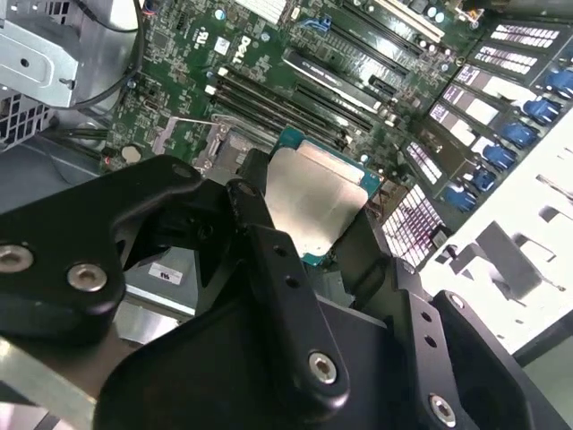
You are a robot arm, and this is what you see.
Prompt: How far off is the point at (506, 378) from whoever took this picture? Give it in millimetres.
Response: 88 mm

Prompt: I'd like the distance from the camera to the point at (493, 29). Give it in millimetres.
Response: 319 mm

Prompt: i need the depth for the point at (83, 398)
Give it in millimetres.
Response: 53 mm

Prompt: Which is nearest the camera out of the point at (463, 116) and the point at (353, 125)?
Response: the point at (463, 116)

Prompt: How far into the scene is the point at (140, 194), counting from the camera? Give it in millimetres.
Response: 86 mm

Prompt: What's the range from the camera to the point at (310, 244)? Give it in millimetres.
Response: 154 mm

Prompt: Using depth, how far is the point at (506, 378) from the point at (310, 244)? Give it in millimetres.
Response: 85 mm

